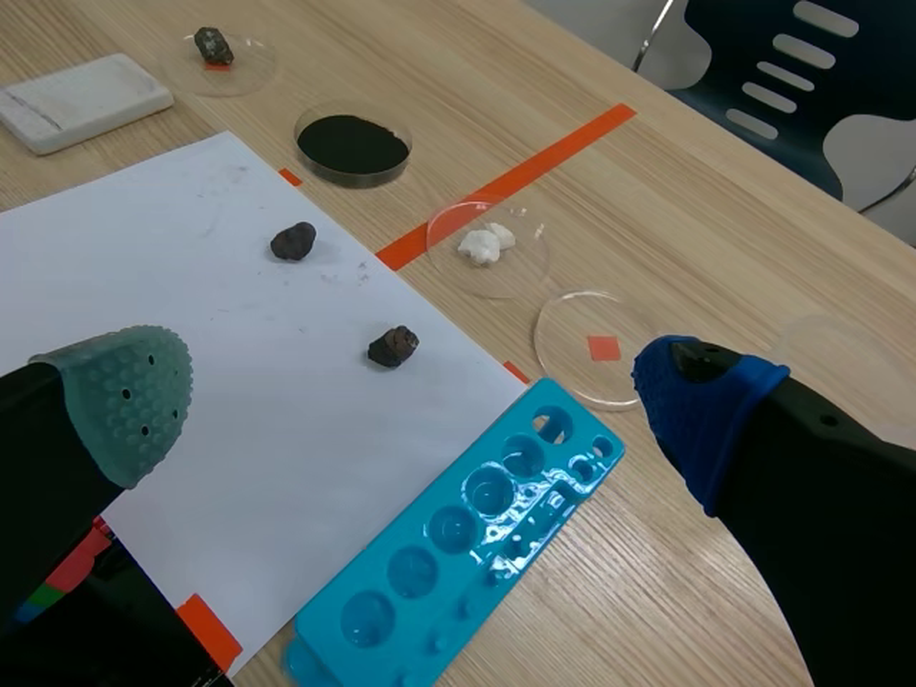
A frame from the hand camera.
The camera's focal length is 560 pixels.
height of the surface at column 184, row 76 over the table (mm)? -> 0 mm
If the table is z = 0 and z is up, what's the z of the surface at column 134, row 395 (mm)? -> 199 mm
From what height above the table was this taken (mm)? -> 293 mm
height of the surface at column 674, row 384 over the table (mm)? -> 213 mm
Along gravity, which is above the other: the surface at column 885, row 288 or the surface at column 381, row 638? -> the surface at column 381, row 638
